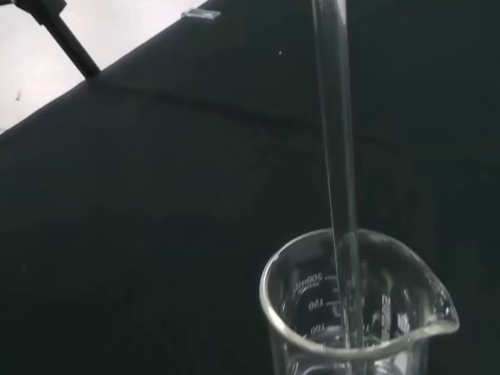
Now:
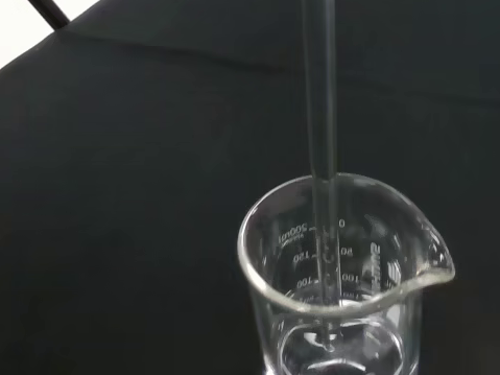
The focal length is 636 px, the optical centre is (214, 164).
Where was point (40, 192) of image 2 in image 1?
[68, 231]
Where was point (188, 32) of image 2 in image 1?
[213, 86]
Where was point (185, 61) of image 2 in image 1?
[209, 113]
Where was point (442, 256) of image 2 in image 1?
[447, 309]
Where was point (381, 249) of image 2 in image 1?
[391, 300]
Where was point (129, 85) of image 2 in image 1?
[156, 133]
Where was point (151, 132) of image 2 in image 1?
[175, 178]
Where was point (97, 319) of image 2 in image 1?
[119, 354]
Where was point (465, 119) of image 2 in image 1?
[473, 182]
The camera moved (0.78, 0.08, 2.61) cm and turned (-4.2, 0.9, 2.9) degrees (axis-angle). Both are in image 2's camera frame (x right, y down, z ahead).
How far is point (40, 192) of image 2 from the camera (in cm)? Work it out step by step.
In image 1: (68, 231)
Lens distortion: small
With the camera's turn undone = (68, 231) rotated by (4.2, -0.9, -2.9) degrees = (61, 192)
Shift in x = 61 − 40 = 21 px
Pixels from centre = 61 − 214 = -153 px
Depth = (focal length × move right − pixels from centre × move ahead) / shift = (636 × 0.78 − (-153) × 2.61) / 21 = (496.08 − (-399.33)) / 21 = 895.41 / 21 = 42.6 cm
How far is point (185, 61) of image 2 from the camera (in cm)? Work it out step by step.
In image 1: (209, 113)
Lens distortion: small
With the camera's turn undone = (209, 113) rotated by (4.2, -0.9, -2.9) degrees = (195, 66)
Shift in x = 195 − 185 = 10 px
Pixels from centre = 195 − 214 = -19 px
Depth = (focal length × move right − pixels from centre × move ahead) / shift = (636 × 0.78 − (-19) × 2.61) / 10 = (496.08 − (-49.59)) / 10 = 545.67 / 10 = 54.6 cm
